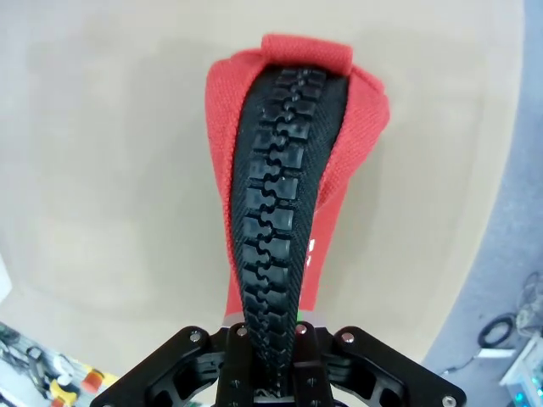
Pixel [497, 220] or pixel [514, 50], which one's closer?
pixel [514, 50]

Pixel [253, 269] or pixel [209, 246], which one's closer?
pixel [253, 269]

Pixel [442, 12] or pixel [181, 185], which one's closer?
pixel [442, 12]

